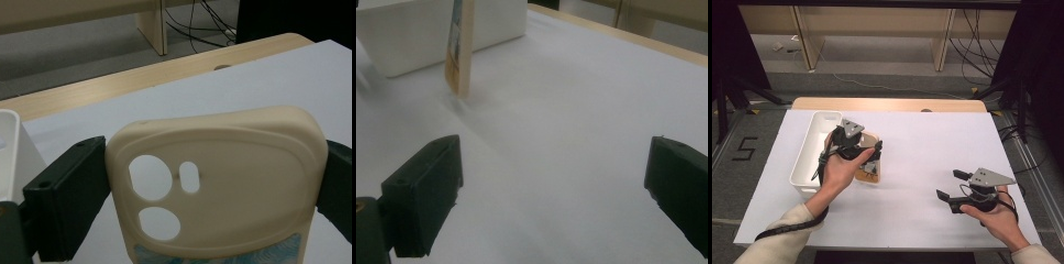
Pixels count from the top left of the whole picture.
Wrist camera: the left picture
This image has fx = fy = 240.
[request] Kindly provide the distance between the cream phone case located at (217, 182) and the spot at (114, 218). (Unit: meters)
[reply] About 0.189 meters apart.
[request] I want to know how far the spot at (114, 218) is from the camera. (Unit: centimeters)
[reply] 24.0 centimeters or so.
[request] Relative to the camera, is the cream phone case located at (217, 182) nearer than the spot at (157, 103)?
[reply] yep
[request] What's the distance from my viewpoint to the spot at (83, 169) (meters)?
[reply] Roughly 0.073 meters.
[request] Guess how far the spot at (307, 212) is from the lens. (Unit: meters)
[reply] It's 0.081 meters away.
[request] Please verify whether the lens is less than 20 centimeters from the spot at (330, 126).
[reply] nope
